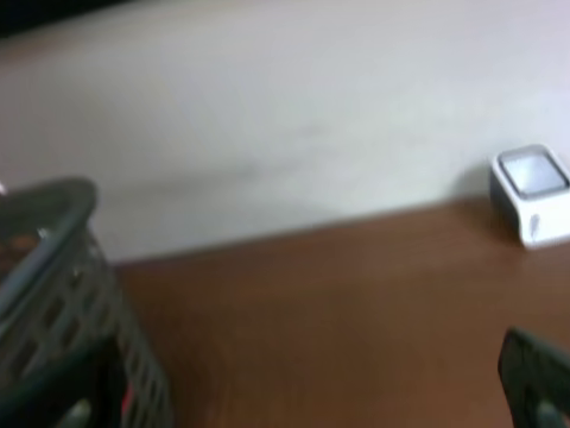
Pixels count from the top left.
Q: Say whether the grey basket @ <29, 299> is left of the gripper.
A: yes
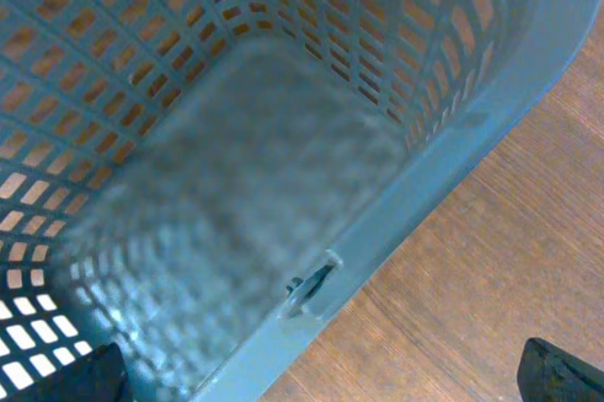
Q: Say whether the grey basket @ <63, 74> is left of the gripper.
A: yes
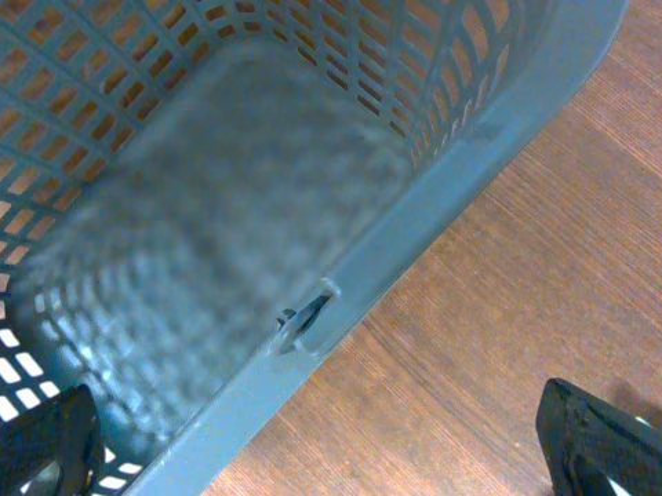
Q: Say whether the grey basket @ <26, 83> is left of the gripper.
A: yes
